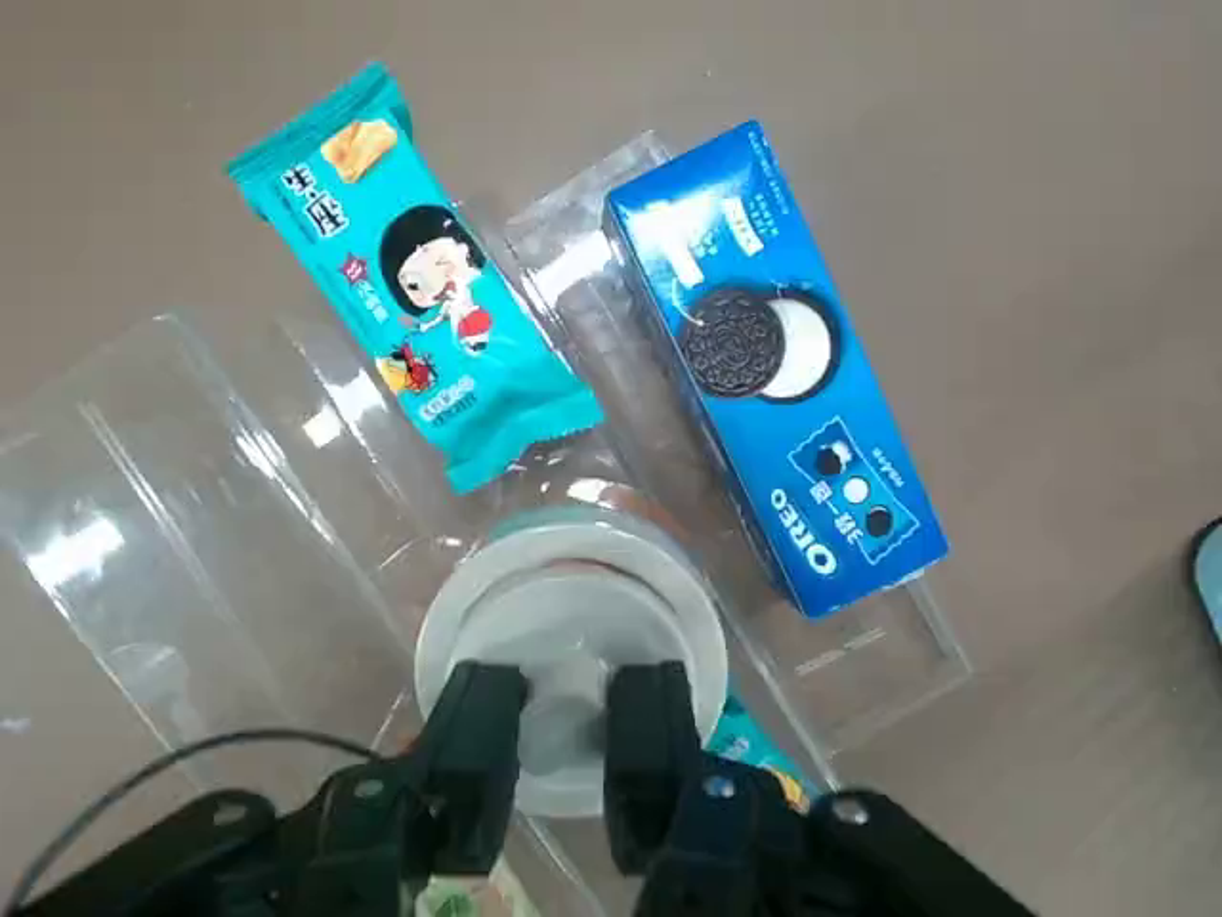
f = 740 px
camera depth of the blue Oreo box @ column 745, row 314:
10.4 inches
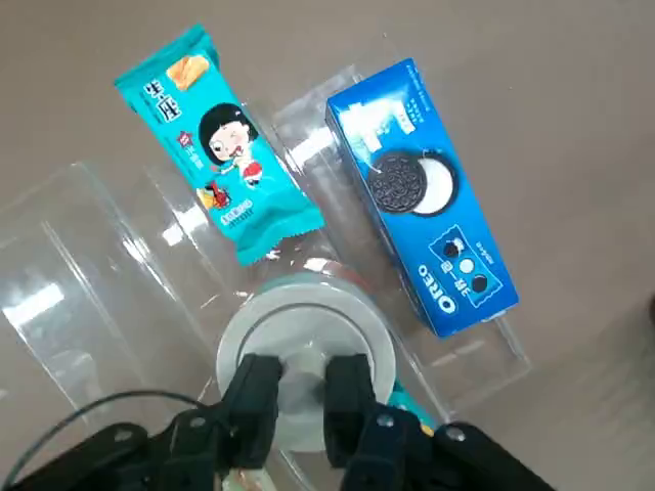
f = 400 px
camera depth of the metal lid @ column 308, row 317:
6.2 inches
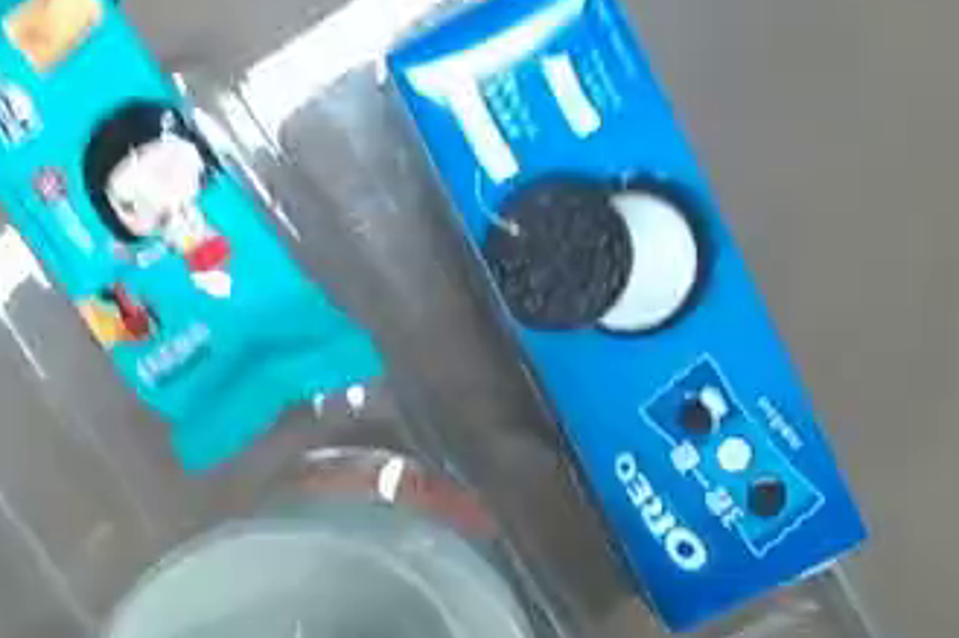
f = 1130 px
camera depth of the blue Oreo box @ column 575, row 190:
11.4 inches
